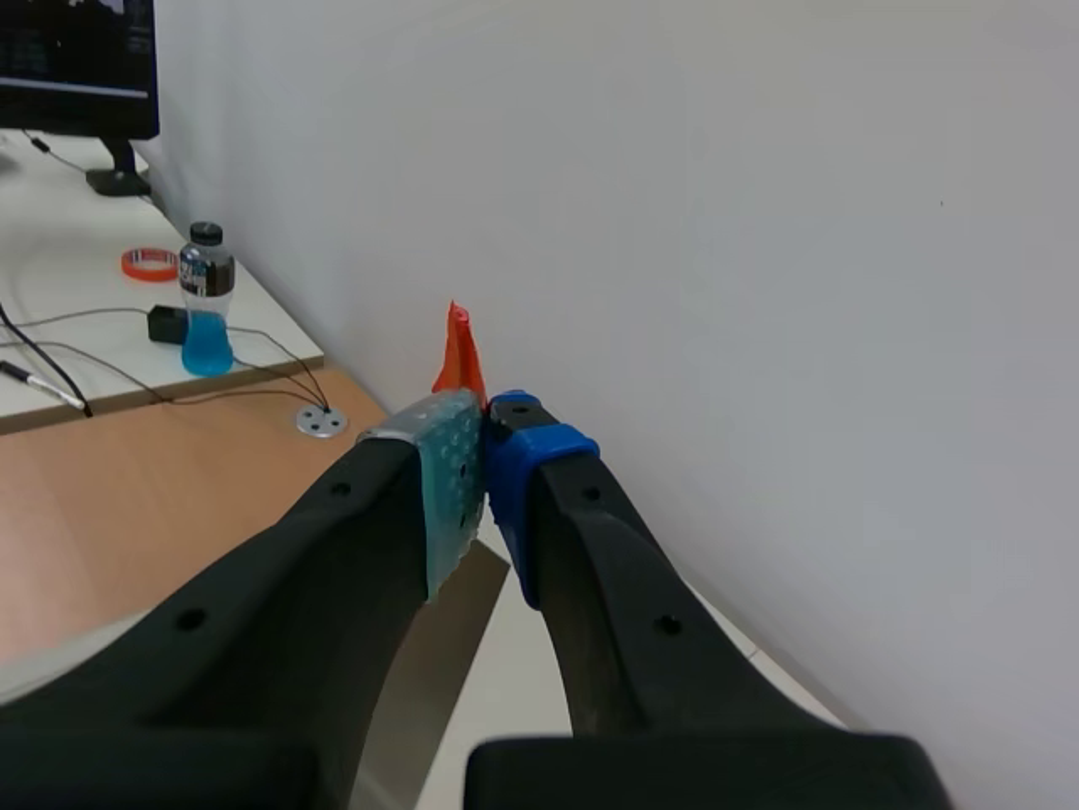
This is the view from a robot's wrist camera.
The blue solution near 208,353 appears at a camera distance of 37.7 inches.
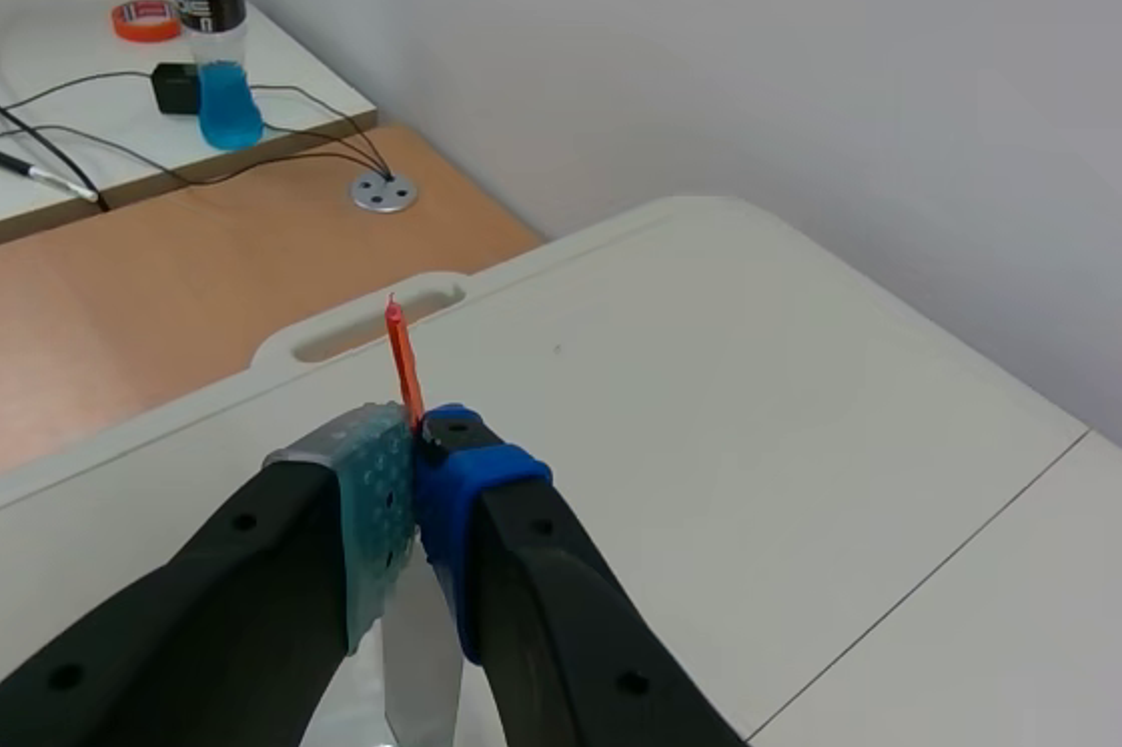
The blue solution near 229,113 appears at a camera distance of 34.1 inches.
